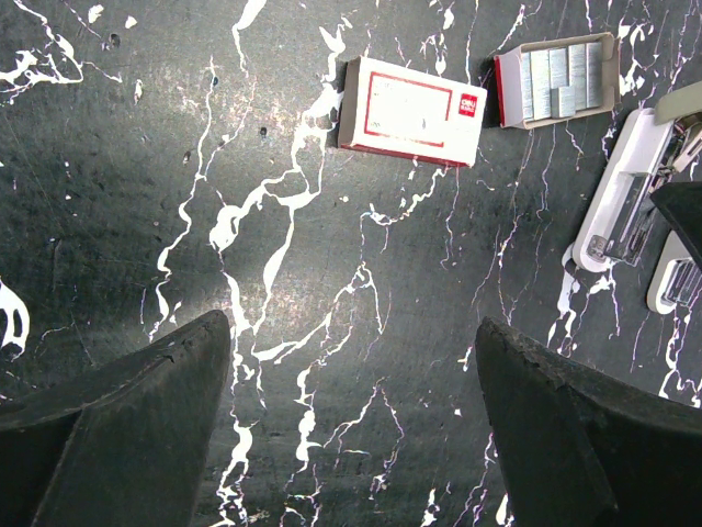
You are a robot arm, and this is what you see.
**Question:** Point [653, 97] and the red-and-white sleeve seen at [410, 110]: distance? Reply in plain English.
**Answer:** The segment joining point [653, 97] and the red-and-white sleeve seen at [410, 110] has a length of 0.190 m.

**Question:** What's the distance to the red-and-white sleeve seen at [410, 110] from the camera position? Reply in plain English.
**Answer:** Relative to the camera, the red-and-white sleeve seen at [410, 110] sits at a depth of 0.216 m.

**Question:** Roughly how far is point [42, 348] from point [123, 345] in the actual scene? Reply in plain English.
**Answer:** A straight line from point [42, 348] to point [123, 345] would be 0.030 m long.

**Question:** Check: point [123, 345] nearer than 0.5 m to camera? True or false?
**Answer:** true

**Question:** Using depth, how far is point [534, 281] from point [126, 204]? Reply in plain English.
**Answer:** distance from point [534, 281] to point [126, 204] is roughly 0.229 m

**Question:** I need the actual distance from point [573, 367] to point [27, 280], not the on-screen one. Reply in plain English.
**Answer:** From point [573, 367] to point [27, 280] it is 0.192 m.

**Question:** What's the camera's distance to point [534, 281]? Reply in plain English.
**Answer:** The distance between the camera and point [534, 281] comes out to 0.290 m.

